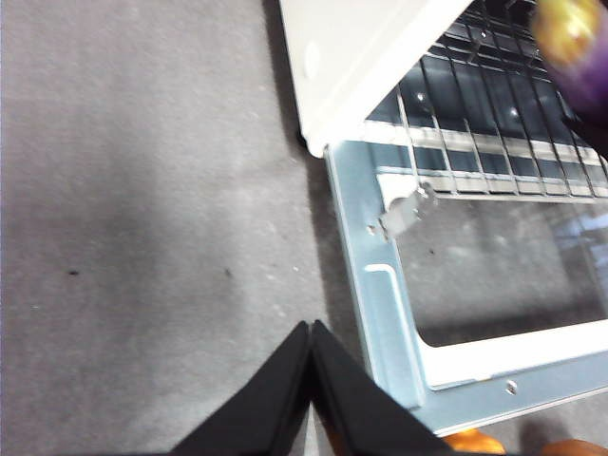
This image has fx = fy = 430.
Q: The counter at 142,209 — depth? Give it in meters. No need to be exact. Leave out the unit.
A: 0.24
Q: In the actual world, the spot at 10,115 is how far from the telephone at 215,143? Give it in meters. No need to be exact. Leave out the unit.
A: No telephone in this image.
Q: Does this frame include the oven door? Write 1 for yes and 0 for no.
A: 1
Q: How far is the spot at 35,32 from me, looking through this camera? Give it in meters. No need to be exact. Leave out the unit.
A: 0.25
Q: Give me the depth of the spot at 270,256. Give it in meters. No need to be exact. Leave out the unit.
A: 0.26
